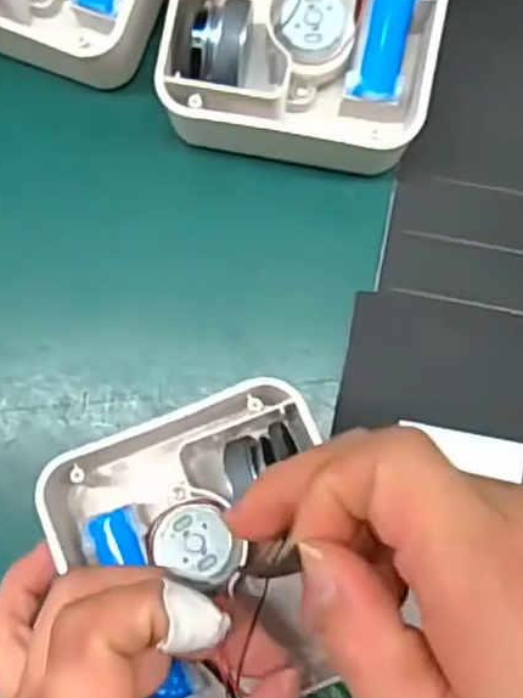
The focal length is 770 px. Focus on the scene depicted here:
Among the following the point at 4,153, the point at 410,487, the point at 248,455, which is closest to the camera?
the point at 410,487

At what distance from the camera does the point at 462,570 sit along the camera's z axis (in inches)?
7.00

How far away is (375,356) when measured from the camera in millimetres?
313

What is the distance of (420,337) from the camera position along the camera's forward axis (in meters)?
0.32

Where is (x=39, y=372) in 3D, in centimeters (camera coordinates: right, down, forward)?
(-9.1, 1.0, 30.6)

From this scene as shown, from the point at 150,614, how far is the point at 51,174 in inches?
8.15

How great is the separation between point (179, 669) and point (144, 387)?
4.26 inches

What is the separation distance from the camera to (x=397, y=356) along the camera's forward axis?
314 mm

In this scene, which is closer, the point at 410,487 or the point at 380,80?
the point at 410,487

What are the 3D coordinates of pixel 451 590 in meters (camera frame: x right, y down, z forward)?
(0.042, 0.055, 0.178)

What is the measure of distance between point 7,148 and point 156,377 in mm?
123

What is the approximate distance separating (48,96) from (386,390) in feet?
0.62

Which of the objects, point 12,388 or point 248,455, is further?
point 12,388

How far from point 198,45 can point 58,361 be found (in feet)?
0.44

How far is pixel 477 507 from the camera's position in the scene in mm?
187

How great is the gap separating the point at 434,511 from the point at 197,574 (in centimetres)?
10.2

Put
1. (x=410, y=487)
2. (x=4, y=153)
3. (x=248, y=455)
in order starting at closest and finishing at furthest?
(x=410, y=487) → (x=248, y=455) → (x=4, y=153)

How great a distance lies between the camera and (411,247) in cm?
31.9

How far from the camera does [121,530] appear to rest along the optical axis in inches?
10.56

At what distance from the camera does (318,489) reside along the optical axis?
0.20 metres

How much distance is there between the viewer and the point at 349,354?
12.28 inches

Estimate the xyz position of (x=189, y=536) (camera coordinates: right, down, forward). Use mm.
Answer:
(-25, 64, 259)
